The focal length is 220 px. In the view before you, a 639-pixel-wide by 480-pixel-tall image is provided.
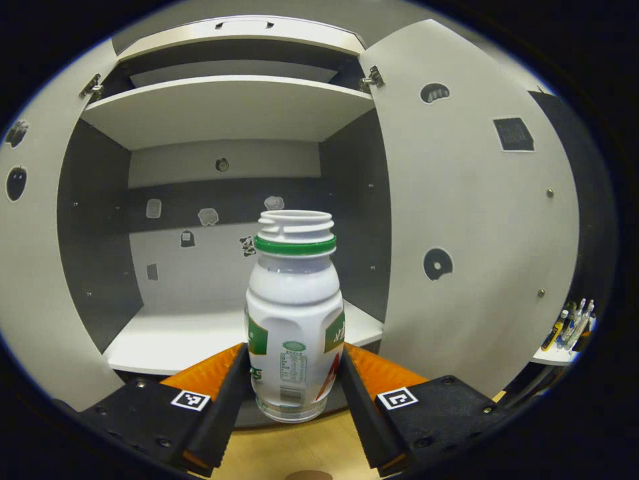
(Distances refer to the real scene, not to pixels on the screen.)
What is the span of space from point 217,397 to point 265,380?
0.119 feet

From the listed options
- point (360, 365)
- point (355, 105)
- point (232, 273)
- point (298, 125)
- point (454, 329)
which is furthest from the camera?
point (232, 273)

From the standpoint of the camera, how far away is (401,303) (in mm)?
289

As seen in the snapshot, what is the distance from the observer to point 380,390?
0.075 meters

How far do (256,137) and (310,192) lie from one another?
210 mm

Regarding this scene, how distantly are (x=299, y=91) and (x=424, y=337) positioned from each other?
1.474 ft

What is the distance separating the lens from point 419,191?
0.805 feet

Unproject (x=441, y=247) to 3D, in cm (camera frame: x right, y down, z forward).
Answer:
(14.7, 1.0, 22.5)

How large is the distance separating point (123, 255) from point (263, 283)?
0.448 meters

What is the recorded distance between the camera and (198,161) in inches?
16.06

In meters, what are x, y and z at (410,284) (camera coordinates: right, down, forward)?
(0.129, 0.069, 0.274)

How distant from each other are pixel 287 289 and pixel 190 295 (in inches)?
18.53

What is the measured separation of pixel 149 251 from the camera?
1.225ft

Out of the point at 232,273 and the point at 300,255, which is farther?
the point at 232,273

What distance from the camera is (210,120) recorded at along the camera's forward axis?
309mm

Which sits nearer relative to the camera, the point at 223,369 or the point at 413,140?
the point at 223,369

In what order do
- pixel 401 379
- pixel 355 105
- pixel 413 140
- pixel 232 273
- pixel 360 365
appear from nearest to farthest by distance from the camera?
pixel 401 379
pixel 360 365
pixel 413 140
pixel 355 105
pixel 232 273

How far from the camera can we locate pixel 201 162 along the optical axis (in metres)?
0.412

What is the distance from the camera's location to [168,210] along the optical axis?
389mm

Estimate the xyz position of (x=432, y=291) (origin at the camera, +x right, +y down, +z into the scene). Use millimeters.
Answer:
(146, 73, 237)

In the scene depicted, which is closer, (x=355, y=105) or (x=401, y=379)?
(x=401, y=379)

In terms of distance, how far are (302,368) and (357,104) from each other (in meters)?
0.410

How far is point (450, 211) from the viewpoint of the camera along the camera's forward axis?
0.208 metres
